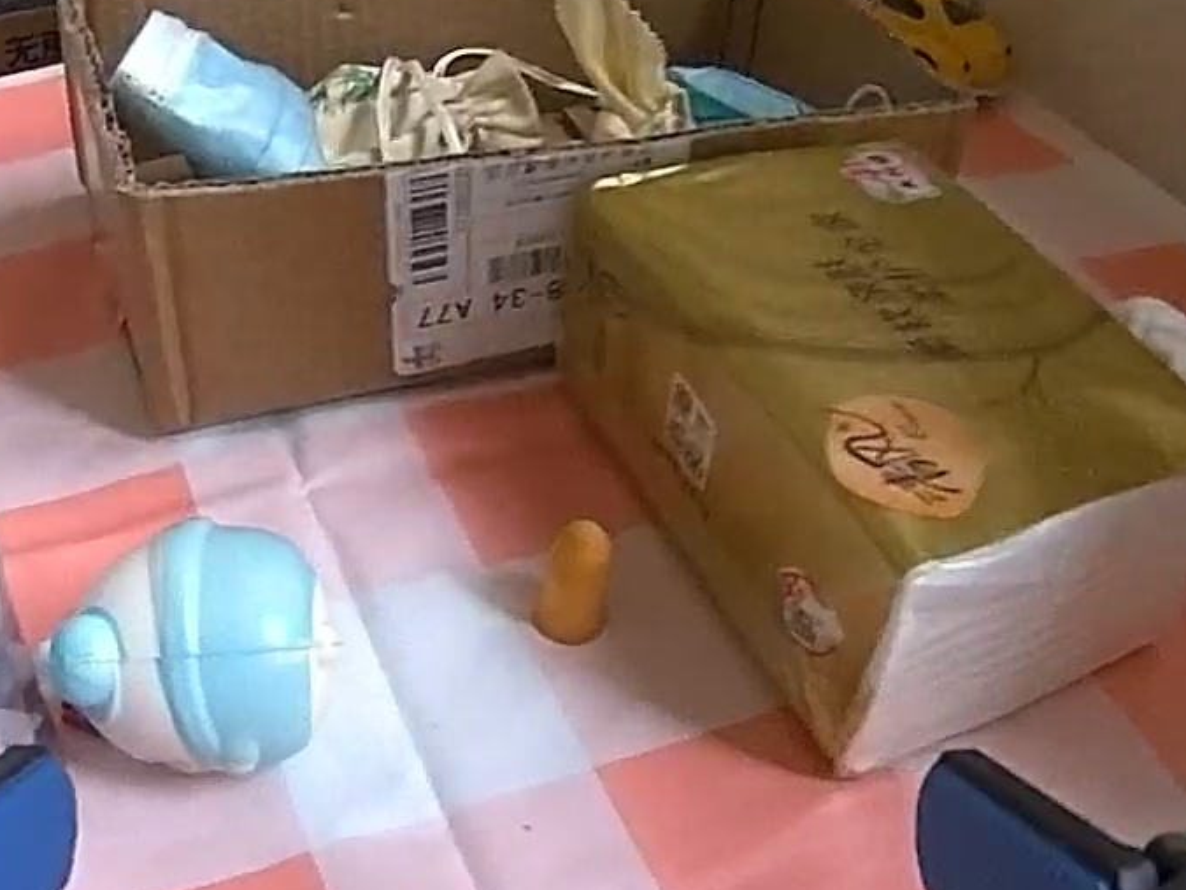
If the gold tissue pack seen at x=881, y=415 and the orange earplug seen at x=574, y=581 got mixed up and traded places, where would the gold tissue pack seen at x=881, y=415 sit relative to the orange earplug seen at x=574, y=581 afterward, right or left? Left.
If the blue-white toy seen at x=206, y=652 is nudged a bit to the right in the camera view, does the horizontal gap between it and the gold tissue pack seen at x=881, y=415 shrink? Yes.
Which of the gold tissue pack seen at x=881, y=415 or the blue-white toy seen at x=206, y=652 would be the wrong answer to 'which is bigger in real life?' The blue-white toy.
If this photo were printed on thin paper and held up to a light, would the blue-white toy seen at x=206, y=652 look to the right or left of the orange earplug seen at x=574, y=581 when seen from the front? Left.
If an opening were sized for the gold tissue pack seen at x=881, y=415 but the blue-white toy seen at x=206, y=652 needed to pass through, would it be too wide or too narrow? Too wide.
